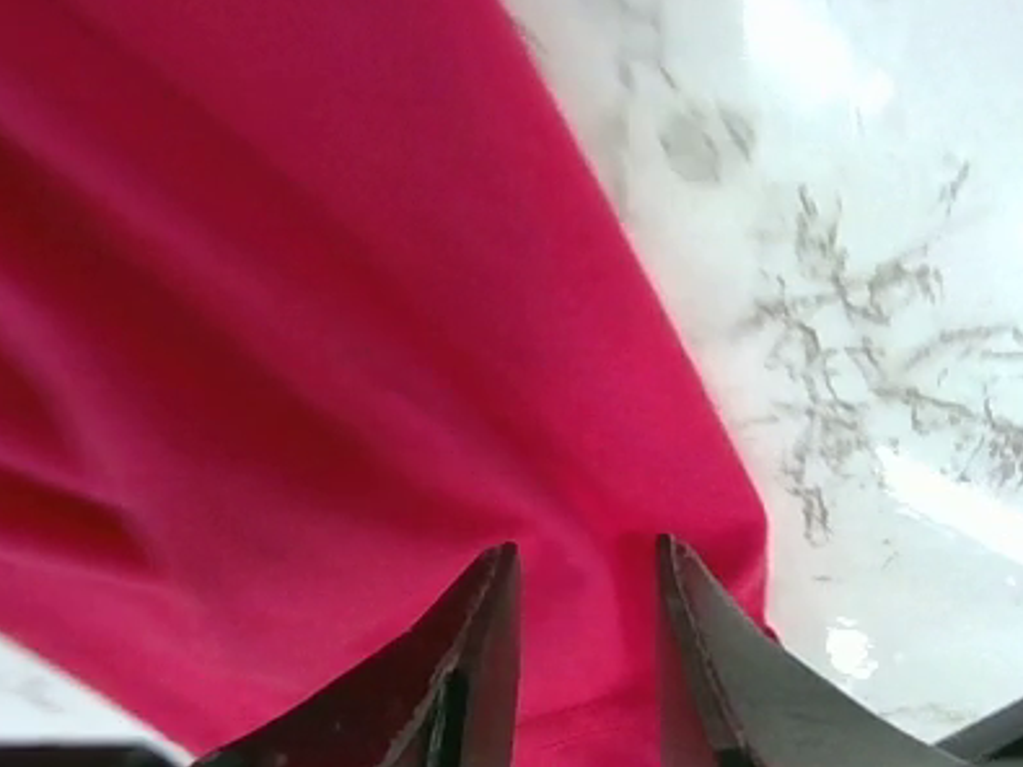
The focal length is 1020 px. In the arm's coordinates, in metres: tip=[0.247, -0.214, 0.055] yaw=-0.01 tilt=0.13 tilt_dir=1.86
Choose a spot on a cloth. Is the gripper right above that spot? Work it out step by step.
Cloth: pixel (200, 299)
Spot straight below the gripper: (589, 406)
Offset right in the picture ~ -0.061 m
Offset up in the picture ~ 0.022 m
Picture right, in the arm's axes = (cos(yaw), sin(yaw)) = (cos(-0.01), sin(-0.01)) = (1.000, -0.010)
Picture up, in the arm's axes = (-sin(yaw), cos(yaw)) = (0.010, 1.000)
Move = offset right * picture right + offset up * picture up = -0.061 * (1.000, -0.010) + 0.022 * (0.010, 1.000) = (-0.061, 0.023) m
New position = tip + move = (0.247, -0.214) + (-0.061, 0.023) = (0.186, -0.191) m
Distance to move = sqrt((-0.061)**2 + 0.023**2) = 0.065 m
Lined up (within 0.02 m)? 0.065 >= 0.02, so no
